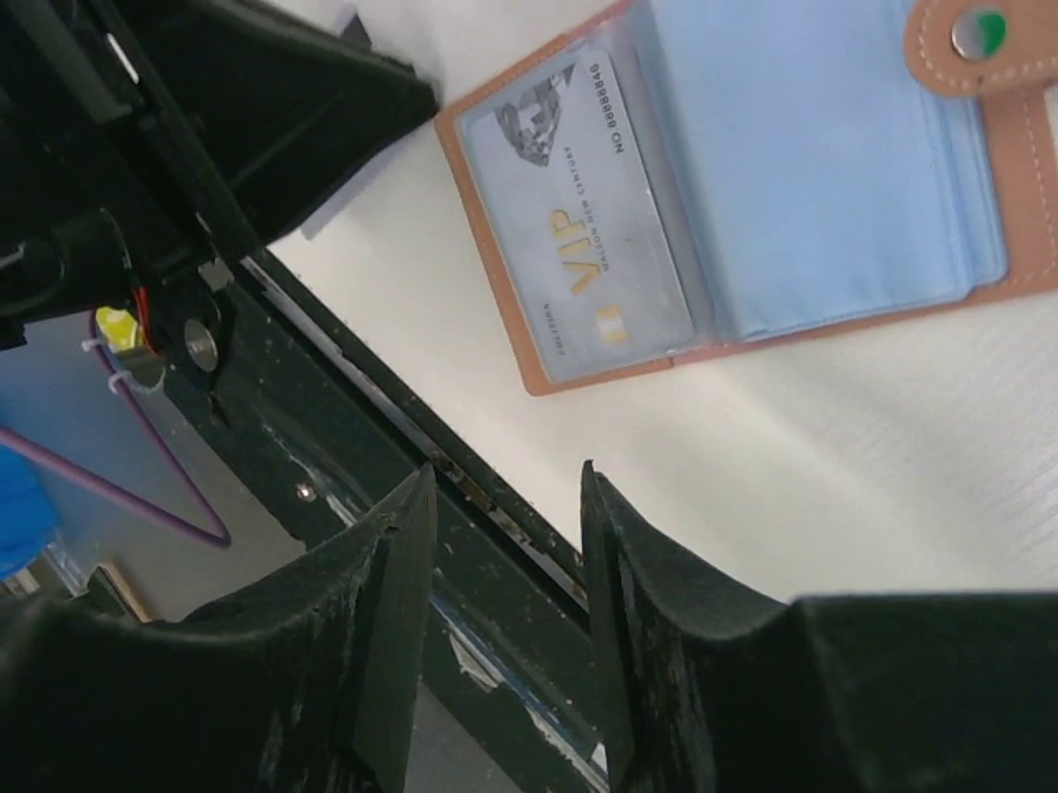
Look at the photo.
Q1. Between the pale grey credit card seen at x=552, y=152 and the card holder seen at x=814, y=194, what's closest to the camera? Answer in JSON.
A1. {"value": "card holder"}

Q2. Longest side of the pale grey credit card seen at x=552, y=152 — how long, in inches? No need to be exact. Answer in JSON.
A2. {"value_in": 4}

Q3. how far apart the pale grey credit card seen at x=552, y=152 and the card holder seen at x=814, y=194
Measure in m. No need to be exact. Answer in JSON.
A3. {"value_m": 0.08}

